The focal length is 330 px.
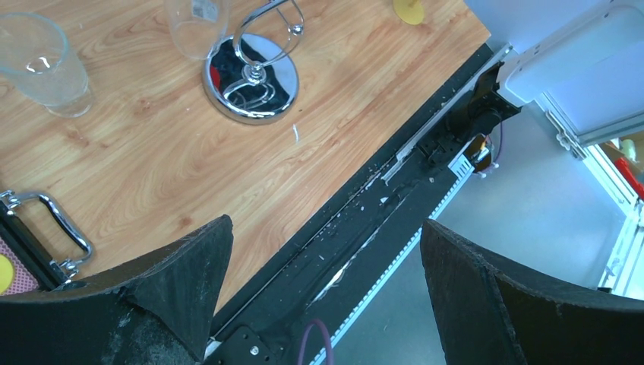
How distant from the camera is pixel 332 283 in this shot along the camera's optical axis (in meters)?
0.484

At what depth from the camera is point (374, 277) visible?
51.0 cm

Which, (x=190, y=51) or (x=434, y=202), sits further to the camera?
(x=434, y=202)

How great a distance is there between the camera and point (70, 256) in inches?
14.91

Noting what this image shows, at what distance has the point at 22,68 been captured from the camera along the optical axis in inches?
14.19

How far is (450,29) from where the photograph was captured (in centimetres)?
70.8

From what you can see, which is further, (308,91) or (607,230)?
(607,230)

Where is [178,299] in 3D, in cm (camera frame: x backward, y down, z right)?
(-9.5, 3.3, -4.3)

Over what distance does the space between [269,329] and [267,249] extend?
0.106 m

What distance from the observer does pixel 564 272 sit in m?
0.666

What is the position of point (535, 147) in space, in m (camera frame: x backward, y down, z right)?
(-0.722, -0.084, 0.461)

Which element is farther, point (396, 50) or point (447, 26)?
point (447, 26)

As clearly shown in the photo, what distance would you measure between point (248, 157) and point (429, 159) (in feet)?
1.058

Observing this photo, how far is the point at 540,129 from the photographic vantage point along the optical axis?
2.435 ft

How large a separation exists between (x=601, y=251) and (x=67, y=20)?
1.068m

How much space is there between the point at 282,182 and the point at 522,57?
1.301ft

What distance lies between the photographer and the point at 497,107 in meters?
0.515

